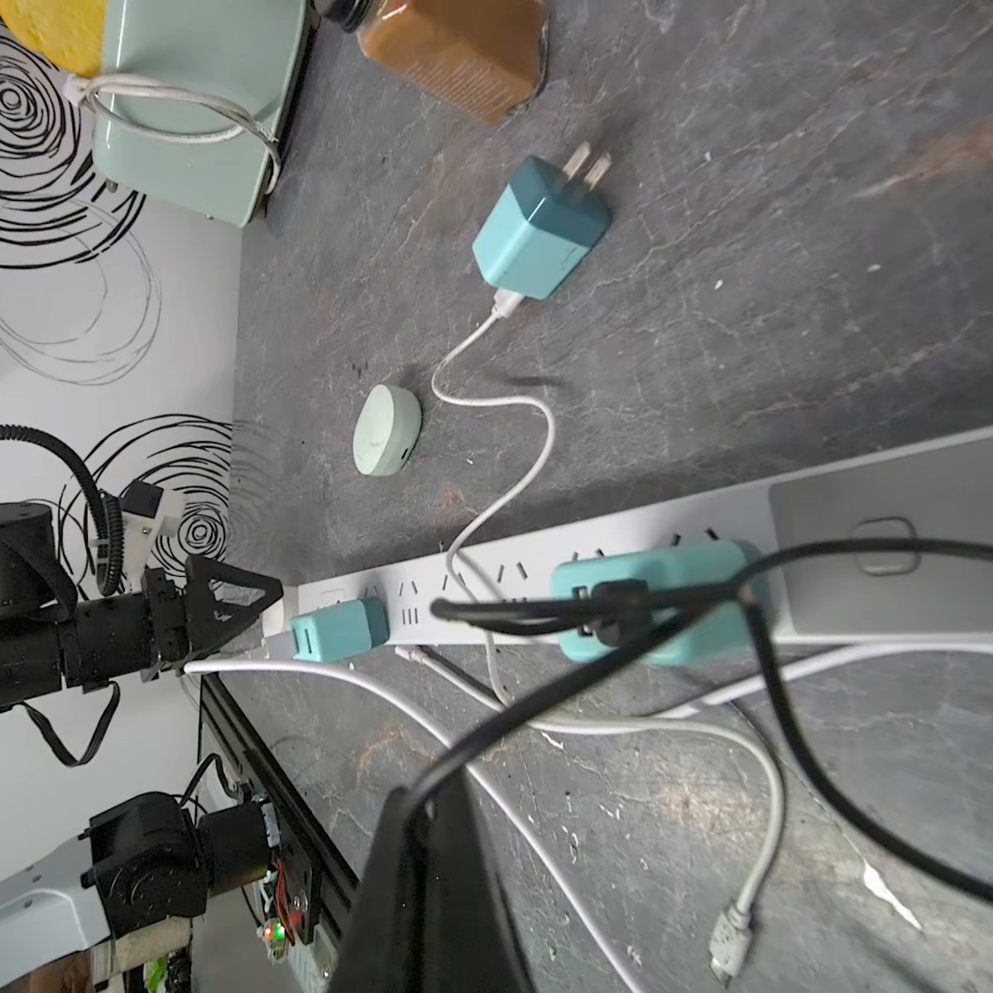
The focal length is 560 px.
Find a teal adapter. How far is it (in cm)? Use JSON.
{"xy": [548, 222], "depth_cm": 22.8}
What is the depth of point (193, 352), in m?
0.776
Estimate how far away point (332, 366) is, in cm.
49.1
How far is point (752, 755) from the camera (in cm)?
18.9
